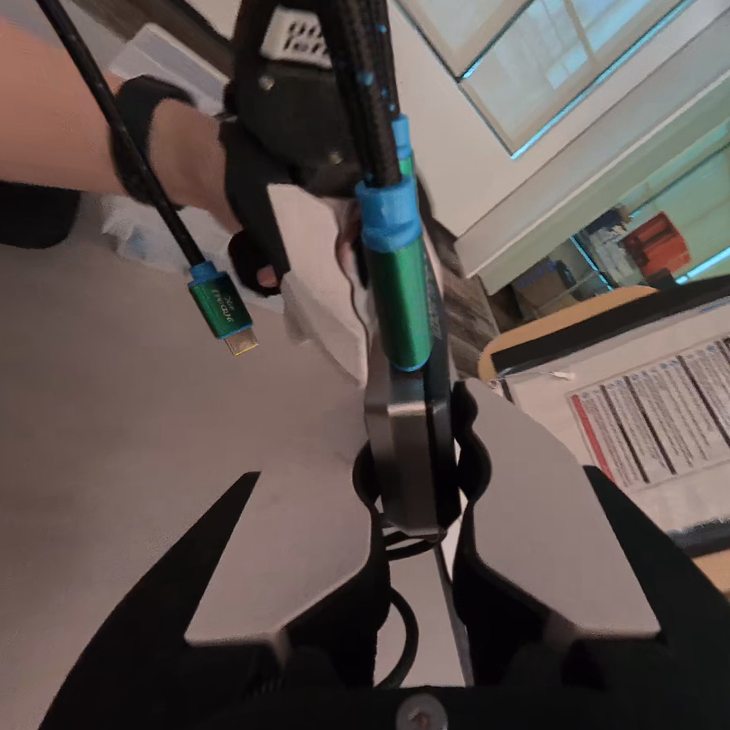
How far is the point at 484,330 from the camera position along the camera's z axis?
328.6 cm

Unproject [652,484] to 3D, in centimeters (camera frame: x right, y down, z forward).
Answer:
(28.5, 11.9, 39.1)

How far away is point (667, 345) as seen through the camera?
0.445 metres

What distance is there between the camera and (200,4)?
2477 mm

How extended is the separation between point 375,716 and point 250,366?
0.436 m

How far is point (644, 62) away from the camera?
288.1 cm

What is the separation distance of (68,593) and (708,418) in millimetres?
535

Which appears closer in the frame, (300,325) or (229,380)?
(300,325)

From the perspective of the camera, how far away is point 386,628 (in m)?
0.393

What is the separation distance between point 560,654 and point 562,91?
12.308ft

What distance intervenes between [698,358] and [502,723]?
508 mm

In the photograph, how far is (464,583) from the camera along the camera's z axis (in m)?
0.070

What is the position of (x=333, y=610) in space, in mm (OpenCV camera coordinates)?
(-5, 38, 65)

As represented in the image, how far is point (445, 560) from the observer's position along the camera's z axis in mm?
494

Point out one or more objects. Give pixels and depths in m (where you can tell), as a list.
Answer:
- braided cable (357, 33)
- tabletop (45, 431): 0.317 m

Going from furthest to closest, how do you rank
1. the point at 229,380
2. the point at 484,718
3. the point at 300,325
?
the point at 229,380, the point at 300,325, the point at 484,718

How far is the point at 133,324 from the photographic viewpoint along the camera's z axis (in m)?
0.408
